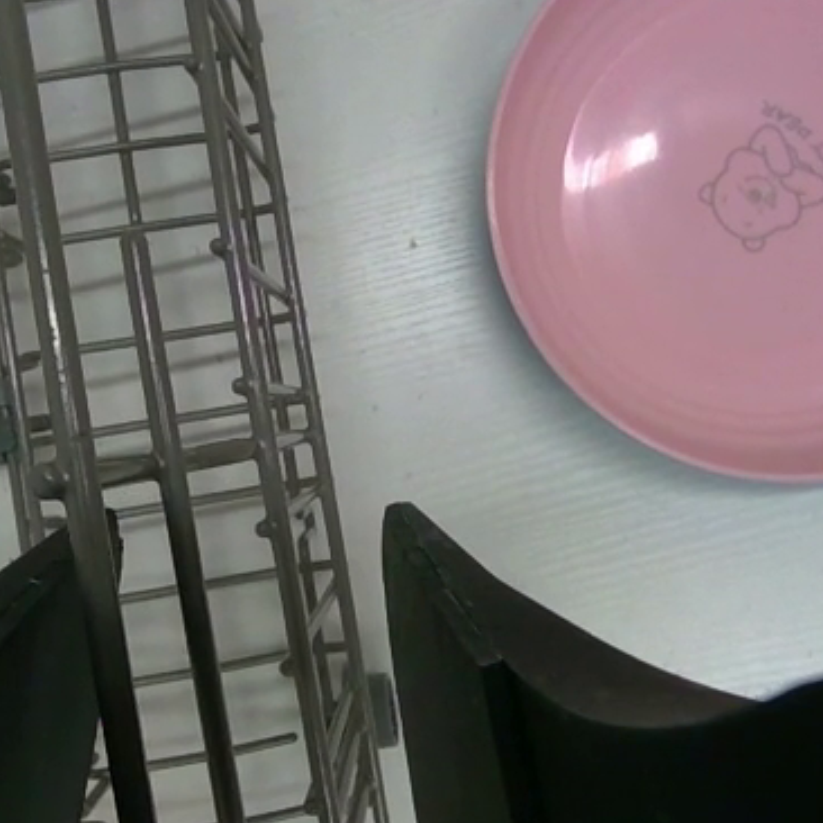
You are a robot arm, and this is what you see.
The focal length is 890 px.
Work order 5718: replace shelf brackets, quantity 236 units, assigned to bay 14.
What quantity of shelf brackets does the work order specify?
The work order specifies 236 units.

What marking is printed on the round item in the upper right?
A line drawing of a bear

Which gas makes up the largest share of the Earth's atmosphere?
Nitrogen

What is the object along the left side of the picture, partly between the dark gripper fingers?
It is a metal wire rack.

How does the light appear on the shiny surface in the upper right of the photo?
As a bright white glare

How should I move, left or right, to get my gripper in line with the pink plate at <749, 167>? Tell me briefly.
The pink plate at <749, 167> is positioned to the gripper's right.

